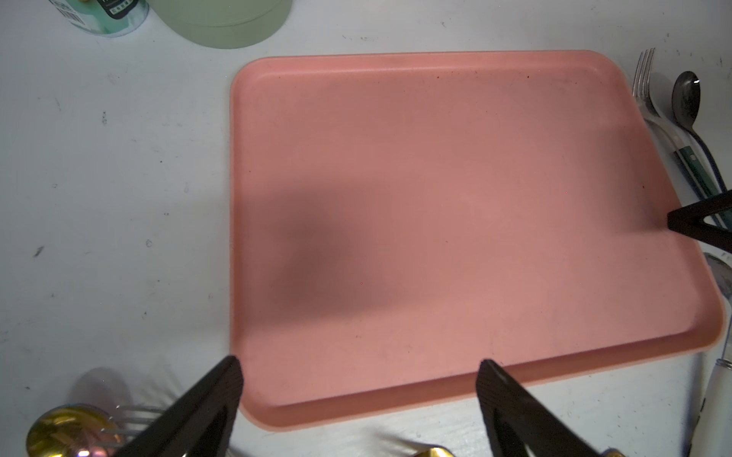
Would a 4 in advance of the TCP along its approach vector fall short of the pink tray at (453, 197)? Yes or no?

Yes.

For alignment with the pink tray, how should the TCP move across and up or down in its own frame? In inches, please.

3 in right, 0 in up.

